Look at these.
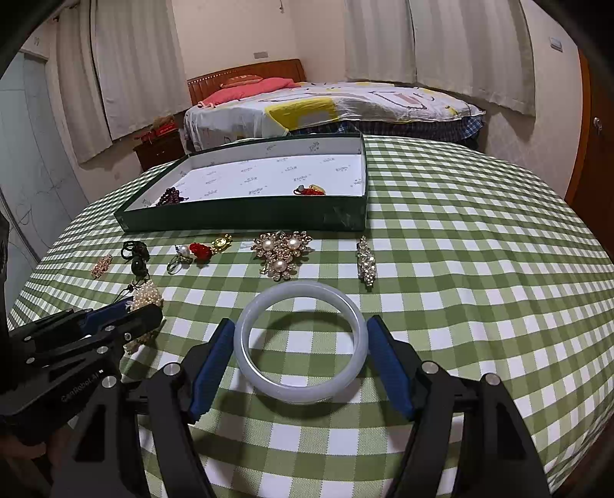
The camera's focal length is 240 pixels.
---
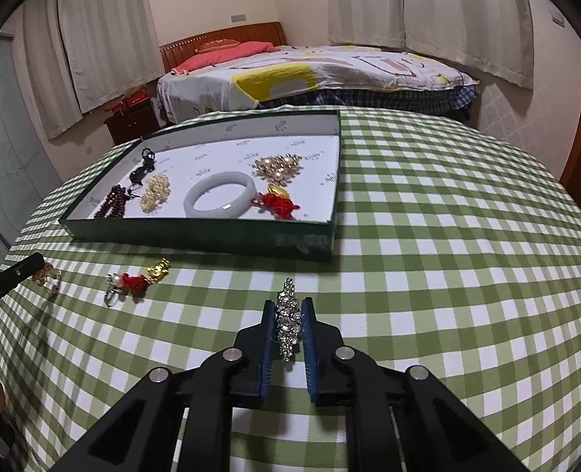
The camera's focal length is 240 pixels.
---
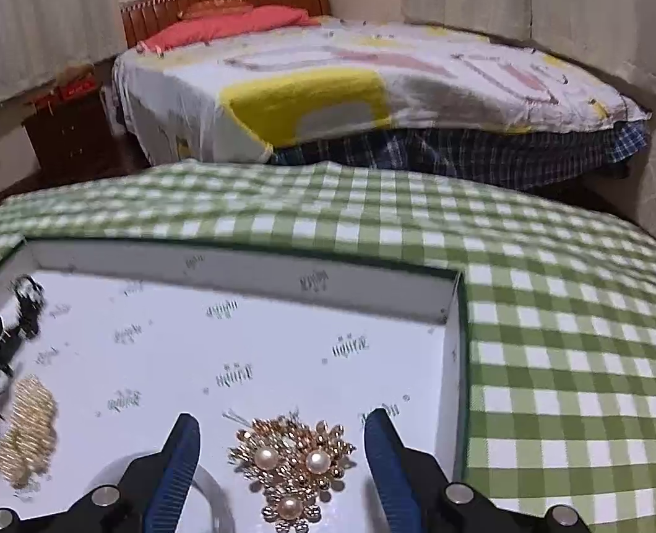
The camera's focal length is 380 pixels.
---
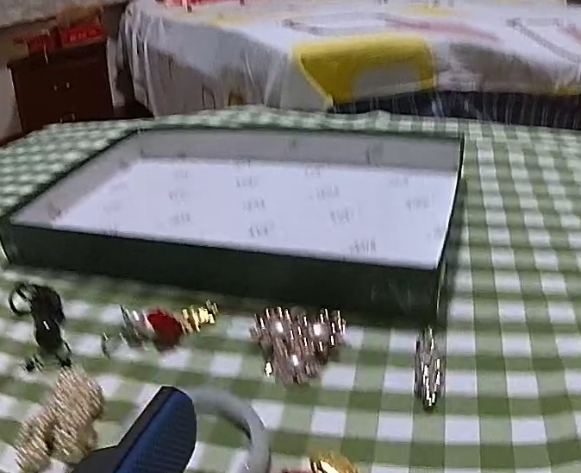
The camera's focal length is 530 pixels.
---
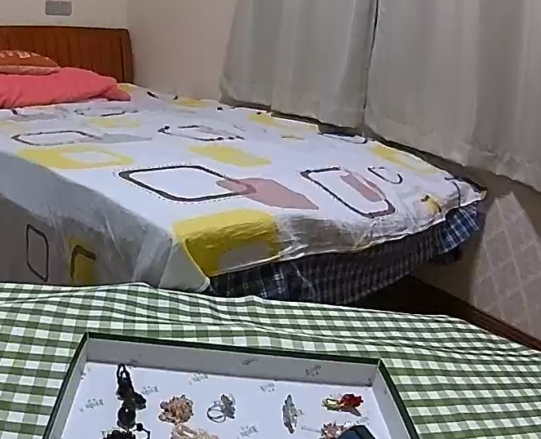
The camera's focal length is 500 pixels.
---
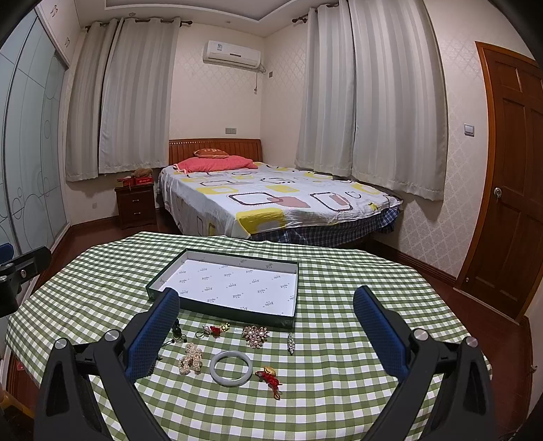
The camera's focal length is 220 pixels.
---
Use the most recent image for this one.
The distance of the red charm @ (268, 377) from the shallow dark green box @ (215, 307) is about 17.5 centimeters.
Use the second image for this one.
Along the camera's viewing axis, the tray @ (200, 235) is 16.0 centimeters out.
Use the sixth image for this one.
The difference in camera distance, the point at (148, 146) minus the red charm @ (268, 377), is 190.0 centimeters.
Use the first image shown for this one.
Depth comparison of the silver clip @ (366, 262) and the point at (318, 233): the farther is the point at (318, 233).
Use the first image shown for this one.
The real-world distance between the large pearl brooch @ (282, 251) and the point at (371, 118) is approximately 71.8 centimeters.
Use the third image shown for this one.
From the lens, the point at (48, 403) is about 15.0 centimeters away.
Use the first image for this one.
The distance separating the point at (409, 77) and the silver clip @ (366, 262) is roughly 186.8 centimeters.
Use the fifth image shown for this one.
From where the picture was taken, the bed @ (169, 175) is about 100.6 centimeters away.
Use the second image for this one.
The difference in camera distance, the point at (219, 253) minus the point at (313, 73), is -35.1 centimeters.
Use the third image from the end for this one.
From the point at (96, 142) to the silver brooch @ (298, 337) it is 45.8 centimeters.
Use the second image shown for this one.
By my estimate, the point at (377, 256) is 15.5 centimeters from the camera.
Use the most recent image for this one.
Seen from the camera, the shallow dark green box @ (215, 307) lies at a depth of 38.2 centimeters.
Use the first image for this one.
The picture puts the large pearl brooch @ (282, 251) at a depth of 17.9 centimeters.
